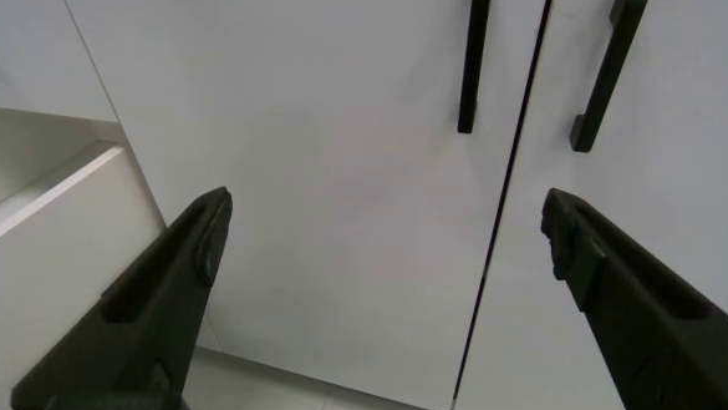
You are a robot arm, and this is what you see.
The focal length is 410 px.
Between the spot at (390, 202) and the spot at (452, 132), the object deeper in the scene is the spot at (390, 202).
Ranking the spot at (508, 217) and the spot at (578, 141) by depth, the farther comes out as the spot at (508, 217).
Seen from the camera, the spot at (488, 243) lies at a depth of 15.3 inches.
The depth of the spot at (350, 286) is 19.1 inches.
